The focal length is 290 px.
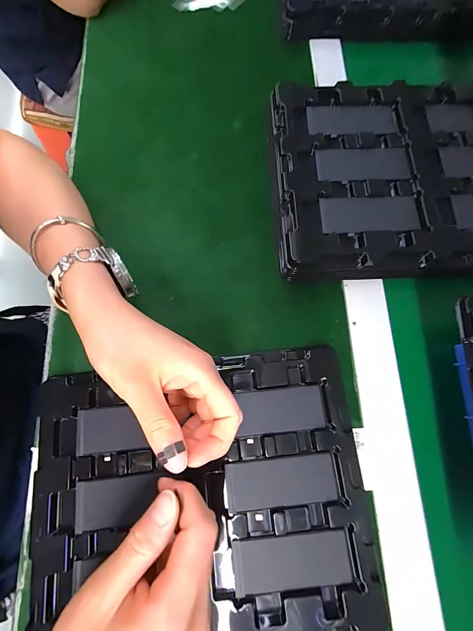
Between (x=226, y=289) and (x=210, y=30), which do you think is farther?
(x=210, y=30)

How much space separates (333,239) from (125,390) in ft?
0.72

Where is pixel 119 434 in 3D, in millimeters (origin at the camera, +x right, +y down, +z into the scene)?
(-105, 107, 260)

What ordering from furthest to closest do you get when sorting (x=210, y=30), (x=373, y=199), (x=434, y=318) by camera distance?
1. (x=210, y=30)
2. (x=434, y=318)
3. (x=373, y=199)

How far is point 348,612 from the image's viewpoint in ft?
0.72

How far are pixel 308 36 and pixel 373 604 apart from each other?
24.04 inches

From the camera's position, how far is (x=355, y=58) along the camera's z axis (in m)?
0.40

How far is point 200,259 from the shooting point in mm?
318

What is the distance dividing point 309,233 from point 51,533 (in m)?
0.34

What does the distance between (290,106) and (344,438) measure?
1.113 ft

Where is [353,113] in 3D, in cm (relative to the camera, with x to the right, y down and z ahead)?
(12.7, -21.8, 31.4)

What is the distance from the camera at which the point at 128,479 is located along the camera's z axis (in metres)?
0.25

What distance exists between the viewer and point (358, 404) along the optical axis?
27.1 centimetres

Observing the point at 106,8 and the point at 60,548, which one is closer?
the point at 60,548

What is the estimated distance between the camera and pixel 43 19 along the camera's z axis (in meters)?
0.47

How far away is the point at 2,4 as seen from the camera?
1.555 feet

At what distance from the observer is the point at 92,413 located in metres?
0.27

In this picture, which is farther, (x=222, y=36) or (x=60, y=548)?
(x=222, y=36)

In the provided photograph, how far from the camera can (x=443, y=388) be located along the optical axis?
312 mm

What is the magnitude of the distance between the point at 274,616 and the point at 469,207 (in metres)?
0.40

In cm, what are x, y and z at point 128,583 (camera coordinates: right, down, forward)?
(-5.6, 13.9, 15.1)

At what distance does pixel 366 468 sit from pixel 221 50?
58.7 cm

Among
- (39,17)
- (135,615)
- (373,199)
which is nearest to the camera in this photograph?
(135,615)
